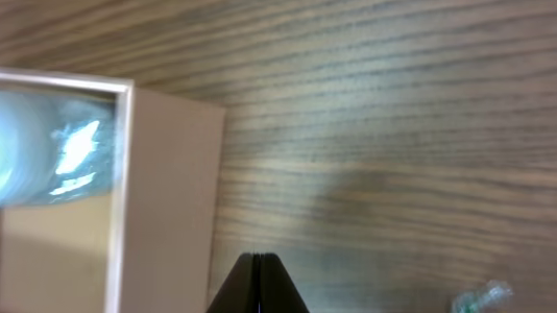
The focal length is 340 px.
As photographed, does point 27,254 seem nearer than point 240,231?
No

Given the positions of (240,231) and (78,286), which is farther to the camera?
(78,286)

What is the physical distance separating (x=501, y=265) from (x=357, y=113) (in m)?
0.114

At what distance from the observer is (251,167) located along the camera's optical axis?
21.8cm

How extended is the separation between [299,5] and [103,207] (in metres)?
0.194

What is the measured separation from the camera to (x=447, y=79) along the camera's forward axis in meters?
0.194

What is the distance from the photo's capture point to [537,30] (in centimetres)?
18.5

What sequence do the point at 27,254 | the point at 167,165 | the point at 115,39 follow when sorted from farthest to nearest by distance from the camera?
the point at 27,254 > the point at 115,39 > the point at 167,165

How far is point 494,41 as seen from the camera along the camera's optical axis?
189 millimetres

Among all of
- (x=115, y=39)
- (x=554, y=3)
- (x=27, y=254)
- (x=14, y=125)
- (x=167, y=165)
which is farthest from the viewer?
(x=27, y=254)

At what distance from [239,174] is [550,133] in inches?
6.80

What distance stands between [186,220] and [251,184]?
0.169 ft

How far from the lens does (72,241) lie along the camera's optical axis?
0.807ft

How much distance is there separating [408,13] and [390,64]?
3.0 cm

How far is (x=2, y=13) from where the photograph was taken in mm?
249

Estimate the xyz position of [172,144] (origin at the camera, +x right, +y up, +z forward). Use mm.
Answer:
(-52, 6, 163)

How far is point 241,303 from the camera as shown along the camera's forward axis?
0.215 feet

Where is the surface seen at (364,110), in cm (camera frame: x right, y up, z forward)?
(5.0, 2.7, 20.3)

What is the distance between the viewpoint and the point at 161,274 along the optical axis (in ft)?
0.538

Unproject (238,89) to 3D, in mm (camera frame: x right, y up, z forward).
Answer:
(-26, 43, 217)

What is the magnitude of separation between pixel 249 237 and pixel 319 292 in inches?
2.17

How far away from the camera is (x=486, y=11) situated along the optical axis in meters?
0.188

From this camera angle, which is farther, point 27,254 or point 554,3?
point 27,254
